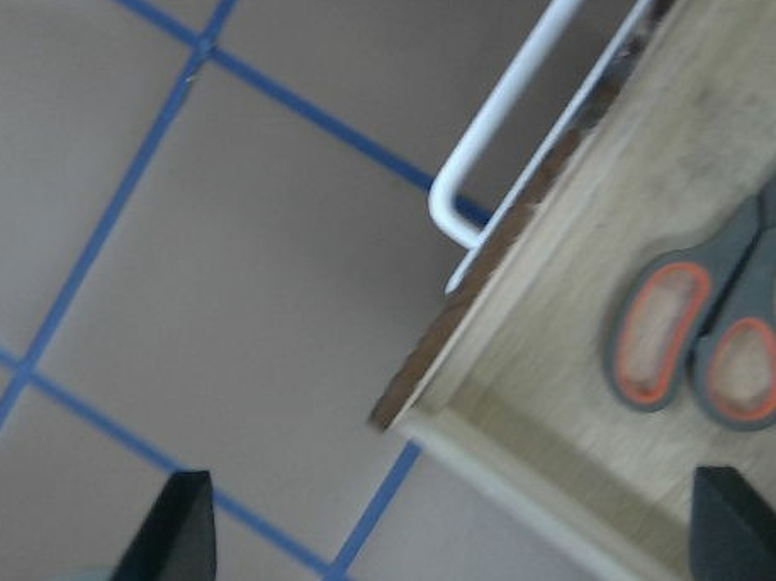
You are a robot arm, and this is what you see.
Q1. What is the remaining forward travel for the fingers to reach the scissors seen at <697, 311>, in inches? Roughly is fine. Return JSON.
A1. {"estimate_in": 7}

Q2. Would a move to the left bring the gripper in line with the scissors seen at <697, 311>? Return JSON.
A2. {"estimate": false}

